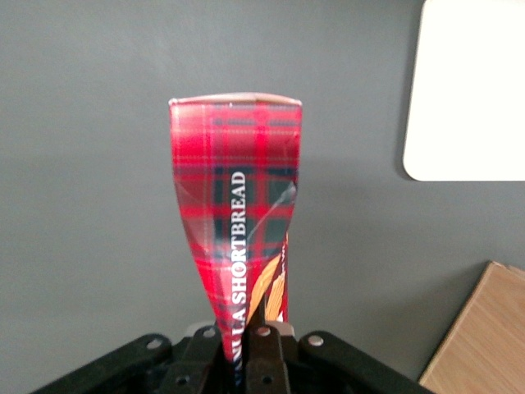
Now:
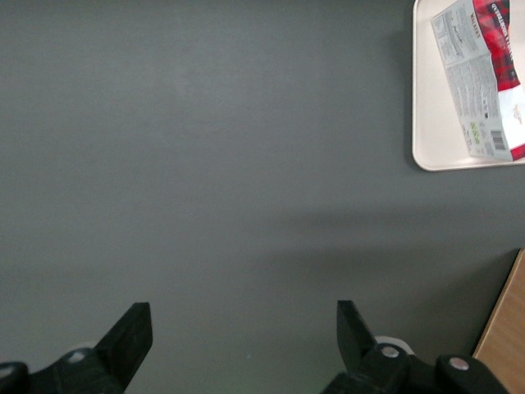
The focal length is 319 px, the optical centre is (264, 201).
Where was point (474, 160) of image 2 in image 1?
[461, 173]
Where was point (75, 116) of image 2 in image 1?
[29, 84]
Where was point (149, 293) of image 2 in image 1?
[112, 290]
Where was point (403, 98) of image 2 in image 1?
[400, 103]
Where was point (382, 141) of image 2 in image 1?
[375, 146]
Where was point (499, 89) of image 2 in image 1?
moved
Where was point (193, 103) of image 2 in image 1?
[174, 84]
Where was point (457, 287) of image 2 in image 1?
[428, 295]
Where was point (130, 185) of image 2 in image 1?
[95, 171]
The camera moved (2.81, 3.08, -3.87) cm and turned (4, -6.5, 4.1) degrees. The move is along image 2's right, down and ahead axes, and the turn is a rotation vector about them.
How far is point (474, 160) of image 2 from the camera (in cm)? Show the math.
Same point in image 1: (461, 173)
Lens distortion: small
Without the rotation = (461, 173) rotated by (-4, 6.5, -4.1) degrees = (512, 178)
Disparity in x = 512 − 474 = 38 px
Pixels from centre = 512 − 264 = 248 px
Depth = (focal length × move right − pixels from centre × move ahead) ÷ disparity = (319 × 2.81 − 248 × (-3.87)) ÷ 38 = (896.39 − (-959.76)) ÷ 38 = 1856.15 ÷ 38 = 48.8 cm
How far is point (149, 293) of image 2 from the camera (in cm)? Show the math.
Same point in image 1: (112, 290)
Lens distortion: small
Without the rotation = (112, 290) rotated by (-4, 6.5, -4.1) degrees = (159, 319)
Disparity in y = 319 − 293 = 26 px
Pixels from centre = 319 − 201 = 118 px
Depth = (focal length × move down − pixels from centre × move ahead) ÷ disparity = (319 × 3.08 − 118 × (-3.87)) ÷ 26 = (982.52 − (-456.66)) ÷ 26 = 1439.18 ÷ 26 = 55.4 cm
